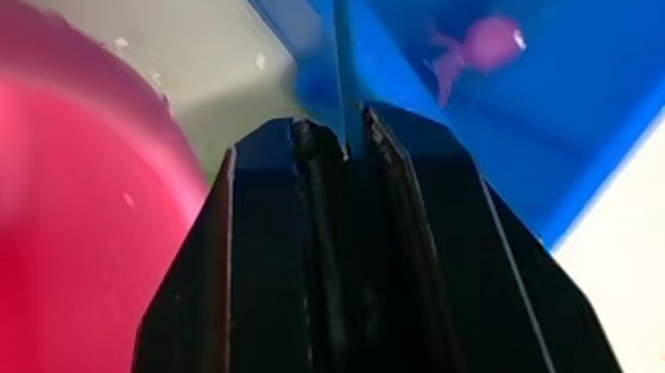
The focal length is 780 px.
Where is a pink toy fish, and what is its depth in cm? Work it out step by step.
Pixel: (494, 42)
Opposite edges: (432, 69), (525, 45)
Size in pixels = √((525 - 432)² + (69 - 45)²) = 96 px
Actual size ≈ 3.0 cm
Depth = focal length × actual size / size in pixels = 780 × 3.0 / 96 = 24.4 cm
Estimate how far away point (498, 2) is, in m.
0.256
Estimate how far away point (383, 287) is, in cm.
6.7
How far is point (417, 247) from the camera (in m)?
0.063
